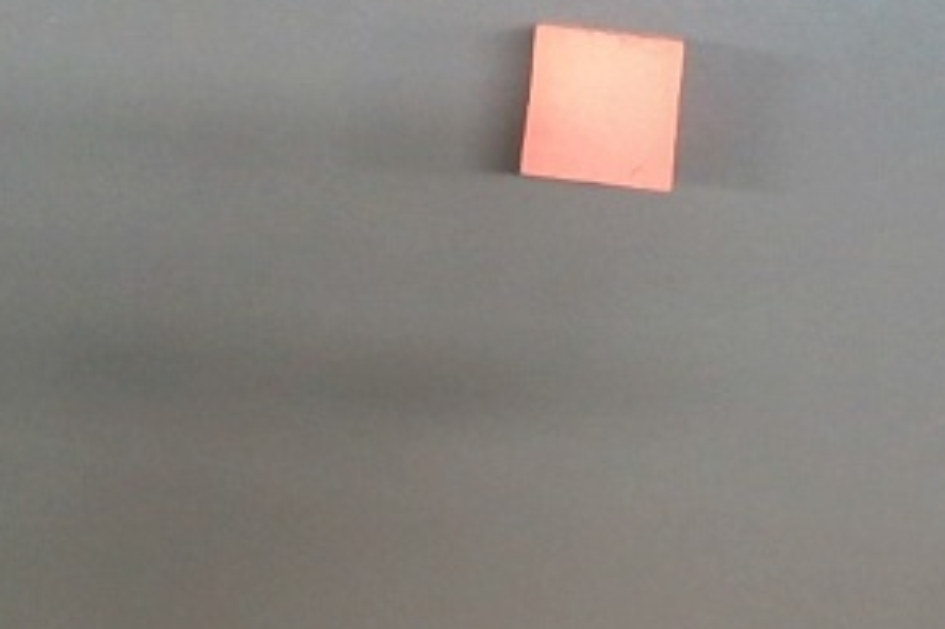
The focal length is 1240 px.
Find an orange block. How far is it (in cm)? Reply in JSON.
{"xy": [604, 90], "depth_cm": 49.9}
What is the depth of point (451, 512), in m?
0.616
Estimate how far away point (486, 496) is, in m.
0.613
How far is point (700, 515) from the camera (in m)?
0.612
